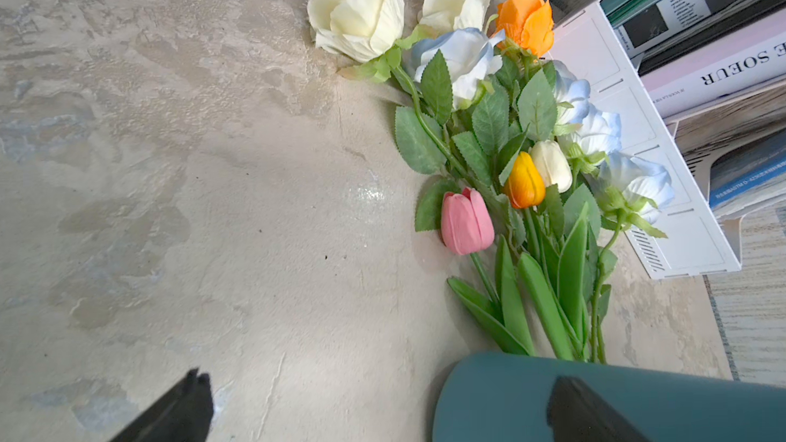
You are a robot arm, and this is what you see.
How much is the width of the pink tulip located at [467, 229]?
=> 3.5 centimetres
